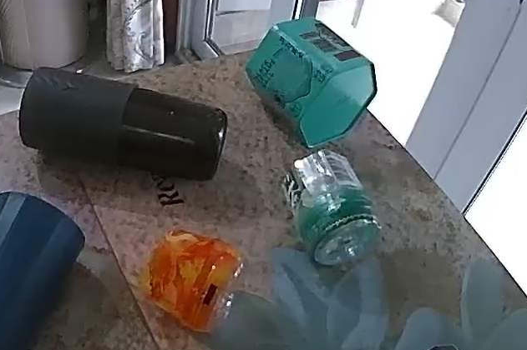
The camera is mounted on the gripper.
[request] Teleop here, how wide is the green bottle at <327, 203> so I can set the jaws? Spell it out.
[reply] Sixty-two millimetres.
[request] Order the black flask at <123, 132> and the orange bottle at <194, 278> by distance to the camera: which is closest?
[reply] The orange bottle.
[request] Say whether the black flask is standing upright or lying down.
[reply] Lying on its side
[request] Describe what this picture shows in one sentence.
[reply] Several containers, including a black flask, a teal six-sided box and crumpled-looking green and orange plastic items, lie on a speckled brown surface near a bright doorway.
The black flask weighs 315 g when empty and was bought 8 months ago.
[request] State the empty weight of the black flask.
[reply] 315 g
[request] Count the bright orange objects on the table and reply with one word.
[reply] One
